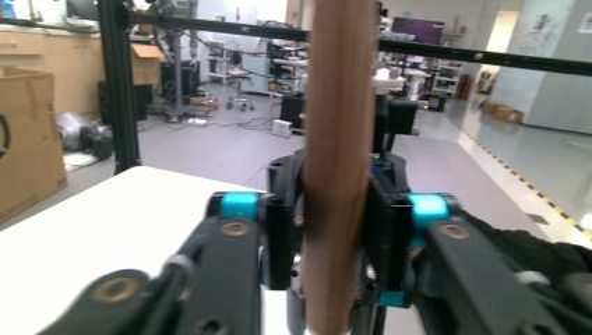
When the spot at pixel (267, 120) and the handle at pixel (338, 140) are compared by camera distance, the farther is the spot at pixel (267, 120).
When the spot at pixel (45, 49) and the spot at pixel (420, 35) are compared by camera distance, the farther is the spot at pixel (420, 35).
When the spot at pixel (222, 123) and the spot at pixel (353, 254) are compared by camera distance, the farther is the spot at pixel (222, 123).
